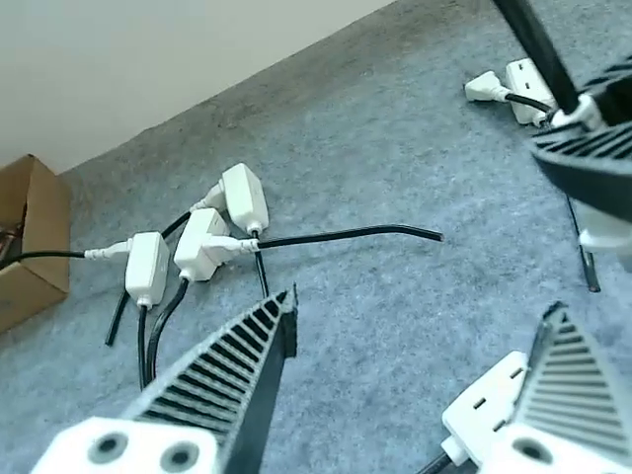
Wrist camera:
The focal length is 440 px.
### Give me the range from the camera to the spot at pixel (189, 414).
Roughly 0.083 metres

### Please compute the straight-line distance between the spot at pixel (449, 45) and the spot at pixel (189, 414).
Roughly 0.393 metres

### Depth to the spot at pixel (449, 45), please.
Roughly 0.391 metres

### Work out how far the spot at pixel (355, 304) is from the camera's viewpoint.
Roughly 0.272 metres

### Which one is closer up, the spot at pixel (88, 417) or the spot at pixel (558, 100)?
The spot at pixel (558, 100)

### Q: distance between the spot at pixel (355, 304) and the spot at pixel (228, 114)?
Roughly 0.260 metres

### Depth estimate for the spot at pixel (51, 175), please.
Roughly 0.430 metres

### how far apart the spot at pixel (558, 100) and the spot at pixel (51, 175)
Roughly 0.451 metres

